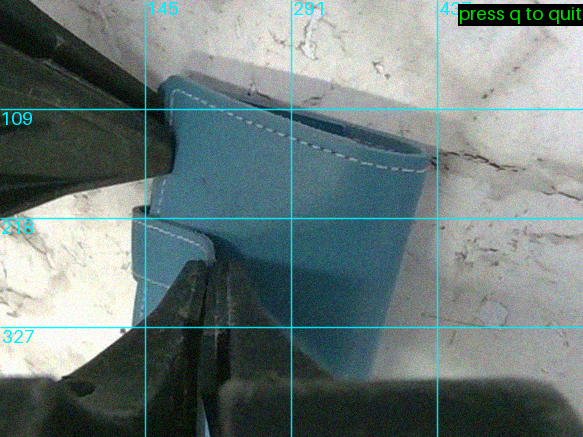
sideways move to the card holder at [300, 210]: Right by 21 mm.
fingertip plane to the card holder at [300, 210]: 5 mm.
